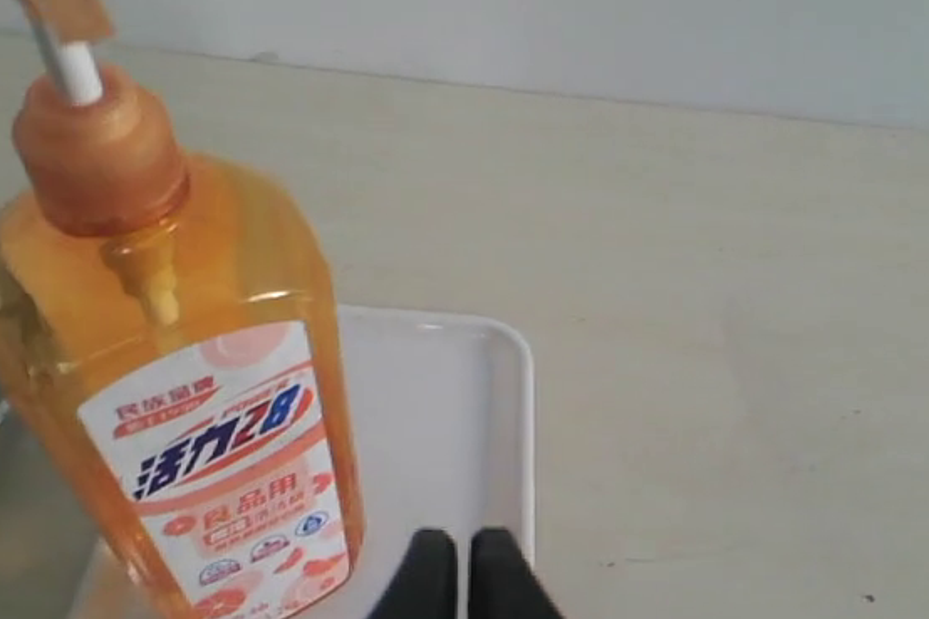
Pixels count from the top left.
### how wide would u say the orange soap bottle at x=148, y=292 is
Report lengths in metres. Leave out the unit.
0.090

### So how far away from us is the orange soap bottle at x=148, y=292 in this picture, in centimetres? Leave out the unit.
21.2

